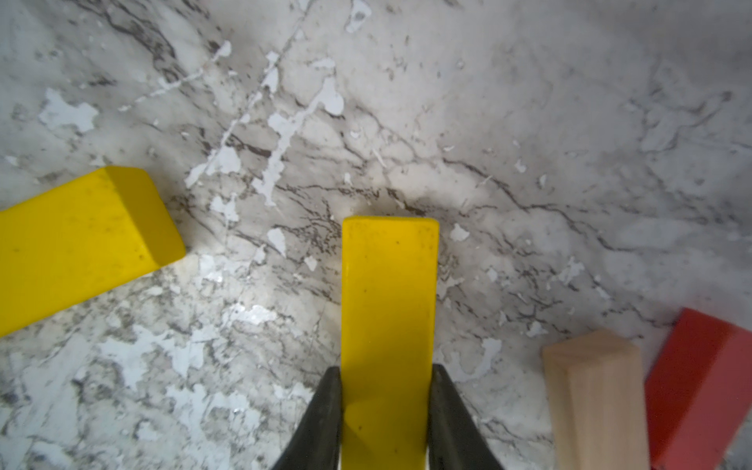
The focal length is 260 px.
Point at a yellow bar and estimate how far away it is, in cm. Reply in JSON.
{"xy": [390, 247], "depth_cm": 7.7}
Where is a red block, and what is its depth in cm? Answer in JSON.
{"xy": [687, 376], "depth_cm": 10.4}
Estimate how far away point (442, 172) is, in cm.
9.4
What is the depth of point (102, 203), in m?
0.07
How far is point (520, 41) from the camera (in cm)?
8.9
